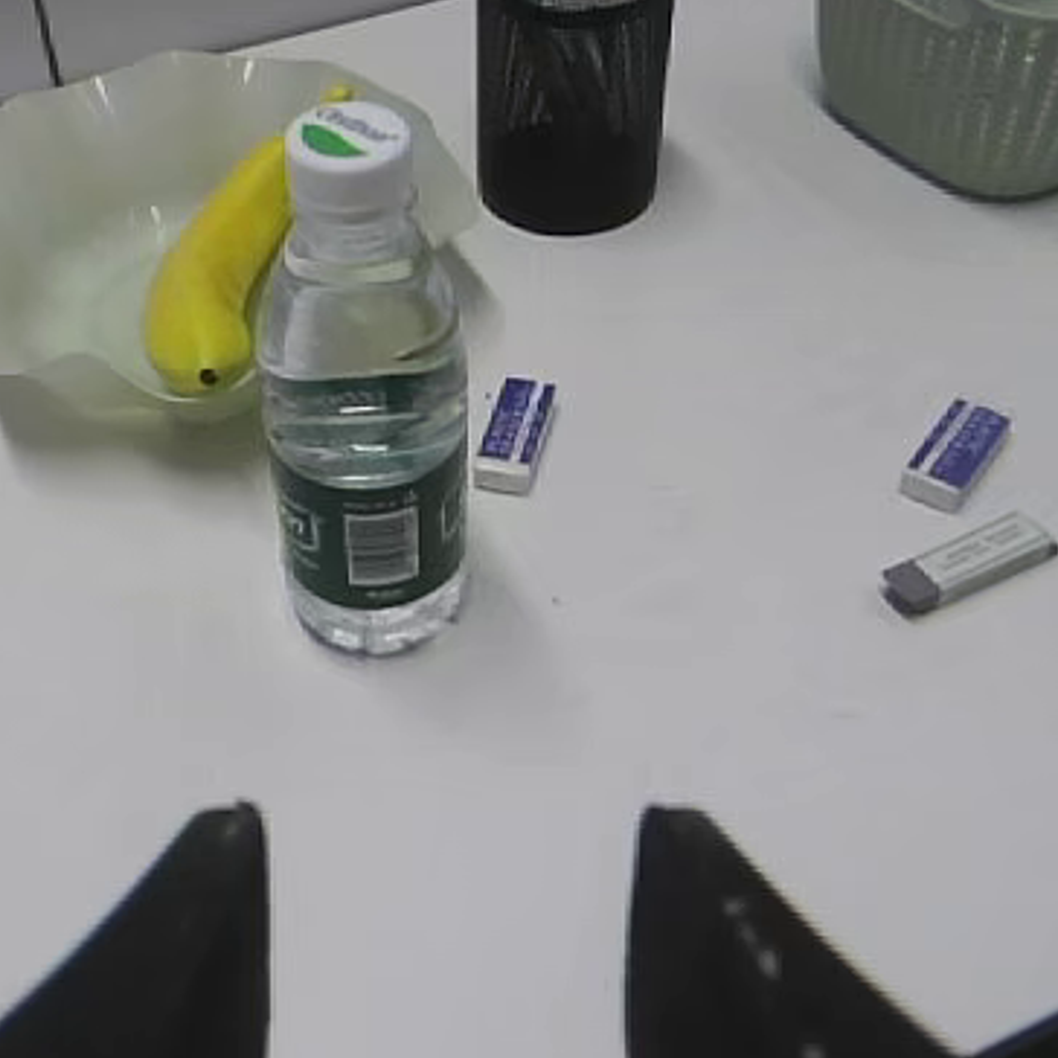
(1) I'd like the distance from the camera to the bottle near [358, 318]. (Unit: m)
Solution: approximately 0.355 meters
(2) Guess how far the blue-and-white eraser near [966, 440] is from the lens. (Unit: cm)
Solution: approximately 48.8 centimeters
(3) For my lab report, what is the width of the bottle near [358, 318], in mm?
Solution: approximately 53 millimeters
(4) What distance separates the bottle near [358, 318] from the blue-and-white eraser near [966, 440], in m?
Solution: approximately 0.242 meters
